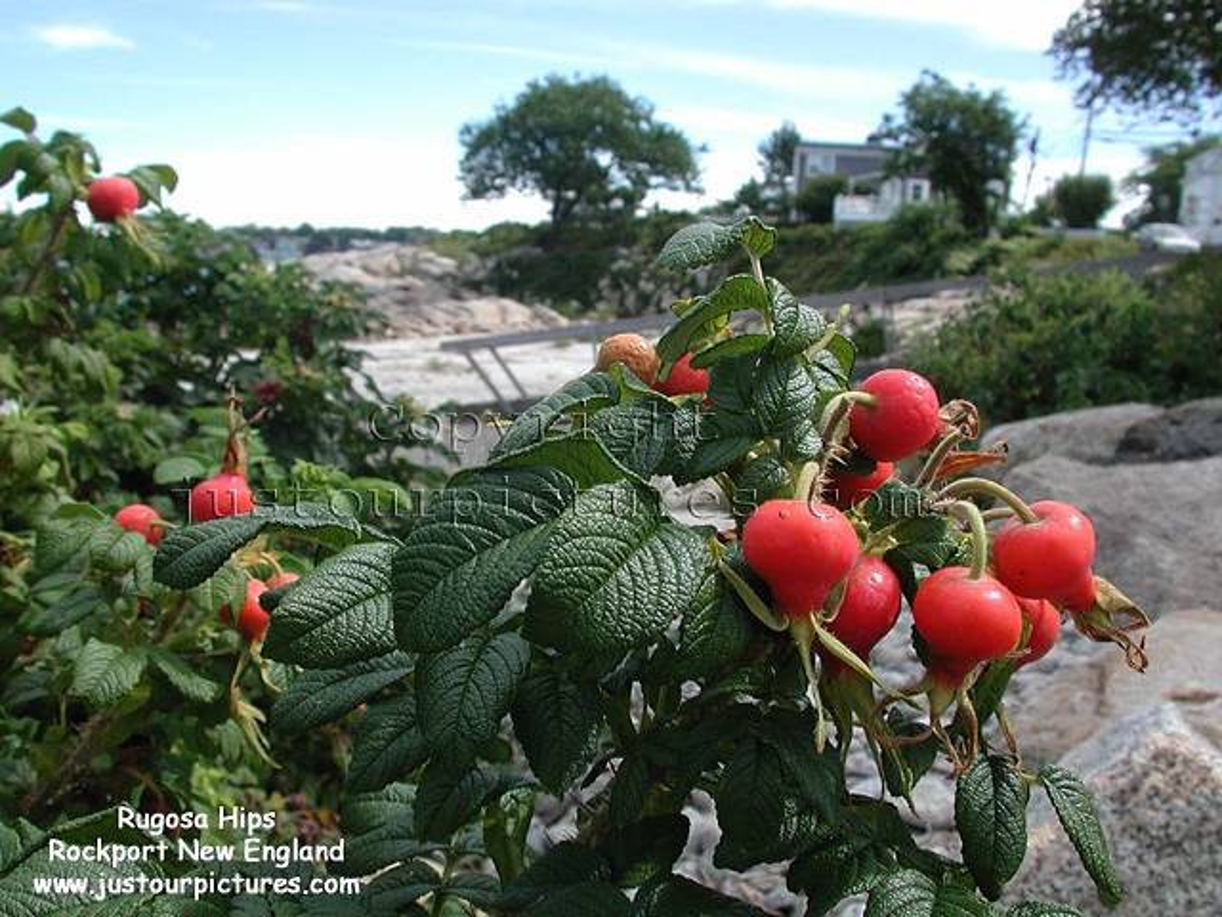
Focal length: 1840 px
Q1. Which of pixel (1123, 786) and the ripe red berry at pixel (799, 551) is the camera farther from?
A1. pixel (1123, 786)

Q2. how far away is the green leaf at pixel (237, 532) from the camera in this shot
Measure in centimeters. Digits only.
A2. 43.5

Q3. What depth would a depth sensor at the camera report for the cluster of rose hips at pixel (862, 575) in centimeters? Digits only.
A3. 41.6

